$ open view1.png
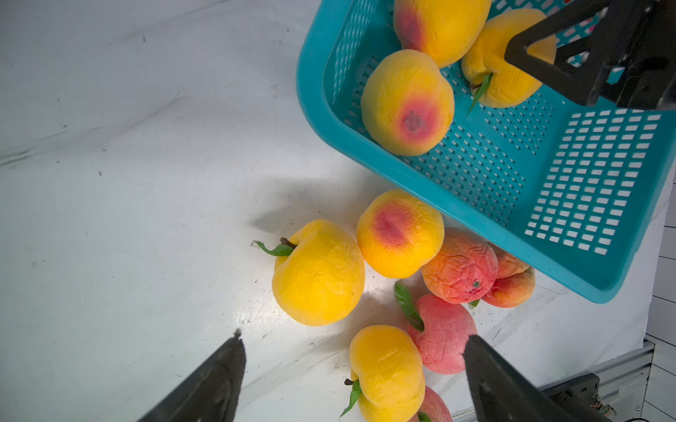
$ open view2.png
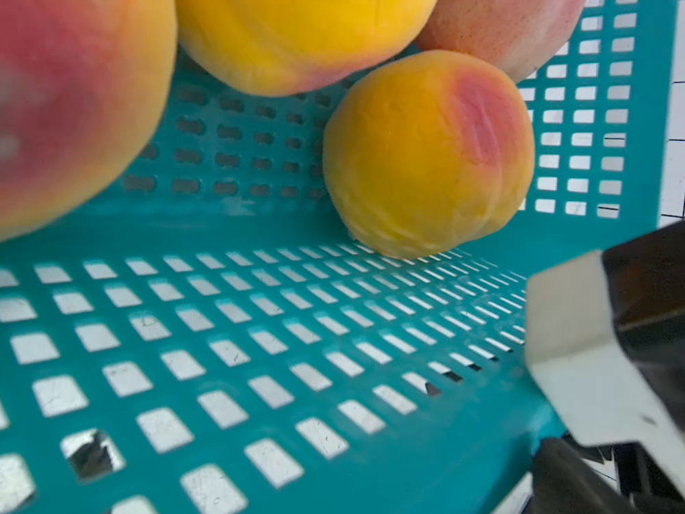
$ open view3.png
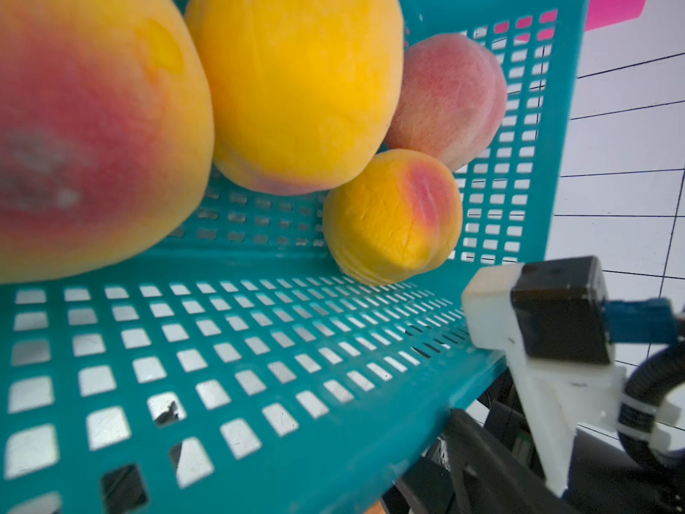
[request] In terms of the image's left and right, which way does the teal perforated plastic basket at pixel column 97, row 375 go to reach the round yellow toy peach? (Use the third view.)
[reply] right
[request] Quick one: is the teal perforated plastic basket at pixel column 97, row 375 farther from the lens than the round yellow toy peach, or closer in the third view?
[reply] closer
